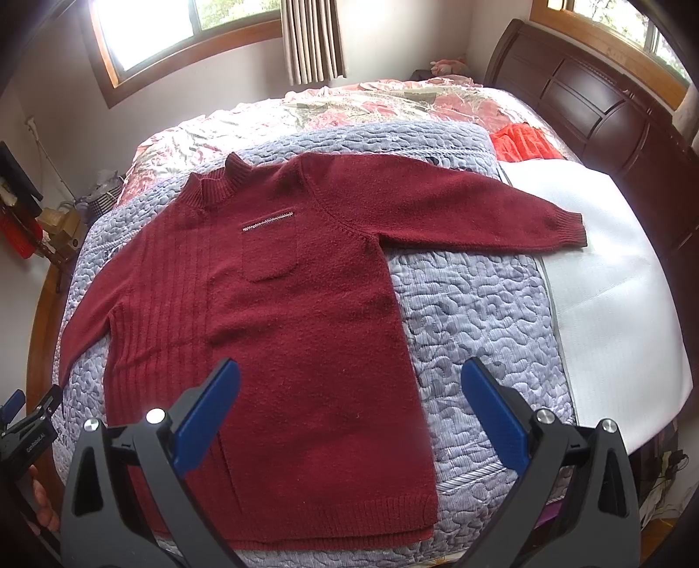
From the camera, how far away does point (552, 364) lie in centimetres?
30.9

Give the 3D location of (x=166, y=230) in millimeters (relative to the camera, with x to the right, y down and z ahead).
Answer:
(-344, -106, 407)

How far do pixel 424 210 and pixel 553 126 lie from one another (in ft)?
3.438

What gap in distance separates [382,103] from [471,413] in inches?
46.66

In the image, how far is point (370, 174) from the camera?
15.52 inches

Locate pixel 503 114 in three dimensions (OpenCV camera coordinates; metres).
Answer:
(0.597, -0.682, 0.771)

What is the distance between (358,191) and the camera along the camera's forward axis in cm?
38.8

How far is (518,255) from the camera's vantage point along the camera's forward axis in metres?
0.370

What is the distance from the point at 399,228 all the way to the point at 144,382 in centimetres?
44.2

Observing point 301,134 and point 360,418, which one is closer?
point 360,418

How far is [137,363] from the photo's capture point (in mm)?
306

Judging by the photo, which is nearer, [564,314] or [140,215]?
[564,314]

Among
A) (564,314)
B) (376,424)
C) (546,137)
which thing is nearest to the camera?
(376,424)

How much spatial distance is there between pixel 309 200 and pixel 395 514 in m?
0.442

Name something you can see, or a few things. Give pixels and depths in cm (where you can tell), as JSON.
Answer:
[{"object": "dark wooden headboard", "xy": [610, 109]}, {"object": "dark red knit sweater", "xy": [280, 314], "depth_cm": 33.4}, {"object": "grey quilt", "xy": [471, 301], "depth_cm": 33.4}, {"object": "white sheet", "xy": [610, 280]}, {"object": "orange-red garment", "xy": [525, 143], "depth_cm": 63.7}]

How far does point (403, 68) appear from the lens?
55.11 inches

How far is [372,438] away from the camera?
26.9 centimetres

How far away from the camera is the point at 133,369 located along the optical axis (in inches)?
11.75
